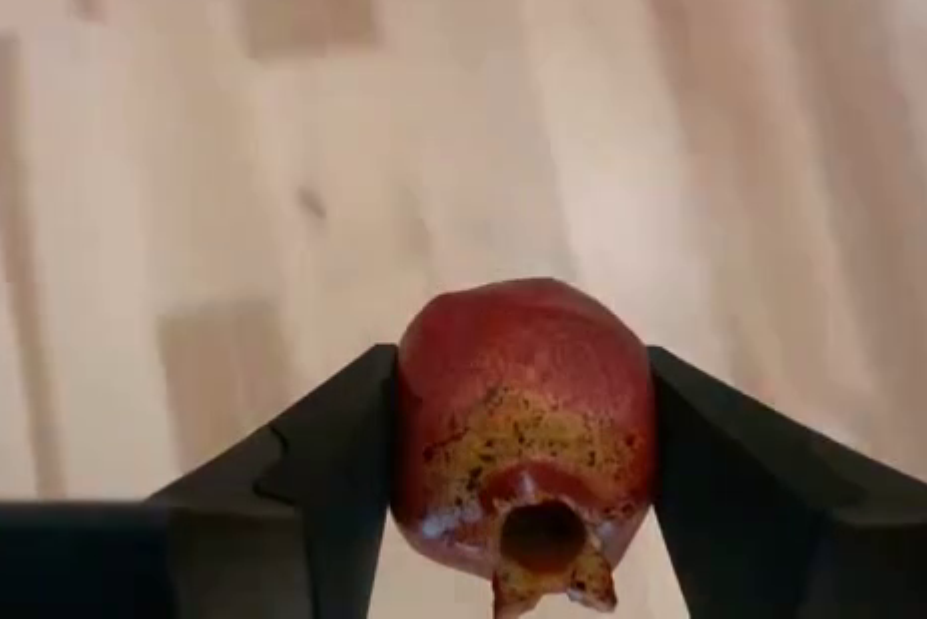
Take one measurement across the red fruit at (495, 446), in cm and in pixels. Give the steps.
True span ≈ 3.6 cm
Edge pixels: (397, 442), (653, 454)
Span in the image = √((653 - 397)² + (454 - 442)²) = 256 px
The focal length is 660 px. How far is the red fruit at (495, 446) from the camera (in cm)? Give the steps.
Depth = focal length × true span / span in the image = 660 × 3.6 / 256 = 9.3 cm
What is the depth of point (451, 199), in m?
0.211
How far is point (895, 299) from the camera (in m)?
0.214
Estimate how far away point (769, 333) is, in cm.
21.1
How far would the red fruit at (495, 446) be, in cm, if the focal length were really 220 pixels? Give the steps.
Depth = focal length × true span / span in the image = 220 × 3.6 / 256 = 3.1 cm
